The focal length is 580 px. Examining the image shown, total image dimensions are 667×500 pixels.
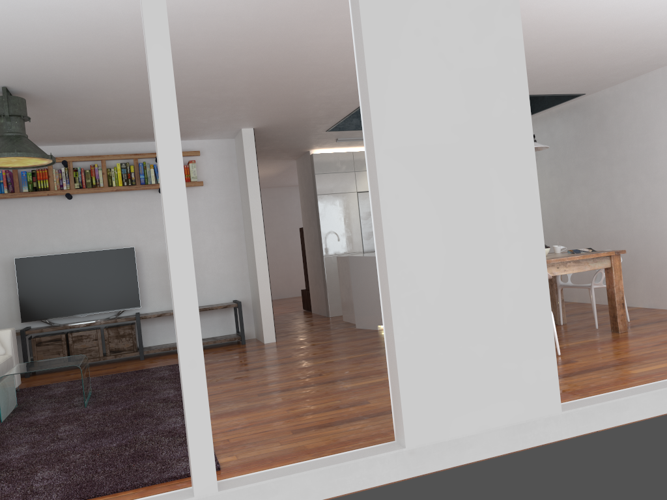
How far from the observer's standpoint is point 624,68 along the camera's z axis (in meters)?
5.79

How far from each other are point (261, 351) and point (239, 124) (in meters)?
2.52

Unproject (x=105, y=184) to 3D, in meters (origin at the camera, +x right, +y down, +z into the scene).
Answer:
(-2.59, -0.75, 6.58)

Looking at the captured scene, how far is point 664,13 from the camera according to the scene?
432cm

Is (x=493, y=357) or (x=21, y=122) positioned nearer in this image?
(x=493, y=357)

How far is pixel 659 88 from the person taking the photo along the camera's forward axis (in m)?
5.95

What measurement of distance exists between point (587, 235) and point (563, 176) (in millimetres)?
846

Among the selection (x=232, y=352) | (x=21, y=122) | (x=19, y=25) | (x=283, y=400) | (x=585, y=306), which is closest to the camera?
(x=19, y=25)

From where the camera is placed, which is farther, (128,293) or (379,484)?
(128,293)

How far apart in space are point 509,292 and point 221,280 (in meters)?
5.02

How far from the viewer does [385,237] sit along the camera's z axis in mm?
2392

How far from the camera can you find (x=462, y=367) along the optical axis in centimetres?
249

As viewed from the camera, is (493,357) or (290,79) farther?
(290,79)

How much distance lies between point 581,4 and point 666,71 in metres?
2.51

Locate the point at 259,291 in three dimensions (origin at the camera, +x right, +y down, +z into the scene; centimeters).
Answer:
(-86, 49, 670)

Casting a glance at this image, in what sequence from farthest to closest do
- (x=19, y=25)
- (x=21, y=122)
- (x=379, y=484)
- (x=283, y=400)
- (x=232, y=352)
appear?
1. (x=232, y=352)
2. (x=21, y=122)
3. (x=283, y=400)
4. (x=19, y=25)
5. (x=379, y=484)

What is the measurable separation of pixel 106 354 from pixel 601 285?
17.1 feet

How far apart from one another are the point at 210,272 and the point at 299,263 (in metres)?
6.17

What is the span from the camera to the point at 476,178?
8.32 feet

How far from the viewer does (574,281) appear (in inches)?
291

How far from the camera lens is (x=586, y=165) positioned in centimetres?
700

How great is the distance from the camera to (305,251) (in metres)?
9.64

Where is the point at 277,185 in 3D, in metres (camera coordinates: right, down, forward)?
(-1.23, -1.41, 12.60)
